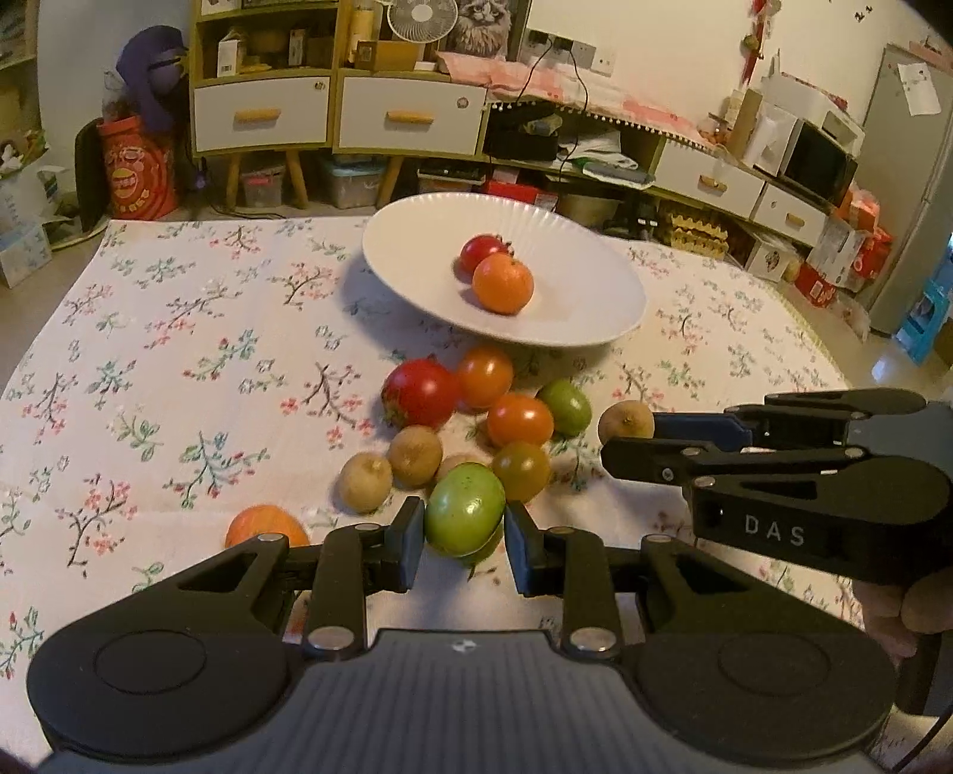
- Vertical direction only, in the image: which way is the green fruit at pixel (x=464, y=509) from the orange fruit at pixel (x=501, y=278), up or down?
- down
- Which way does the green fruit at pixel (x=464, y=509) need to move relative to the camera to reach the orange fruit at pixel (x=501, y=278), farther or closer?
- farther
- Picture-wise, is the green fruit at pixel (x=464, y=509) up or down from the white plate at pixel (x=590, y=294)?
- down
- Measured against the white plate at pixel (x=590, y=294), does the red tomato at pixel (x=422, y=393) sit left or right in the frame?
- left
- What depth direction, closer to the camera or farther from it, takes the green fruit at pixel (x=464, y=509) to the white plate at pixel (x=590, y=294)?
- farther
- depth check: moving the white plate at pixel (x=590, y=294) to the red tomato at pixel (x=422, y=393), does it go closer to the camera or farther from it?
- closer
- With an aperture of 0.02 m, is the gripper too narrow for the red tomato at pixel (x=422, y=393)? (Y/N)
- Y
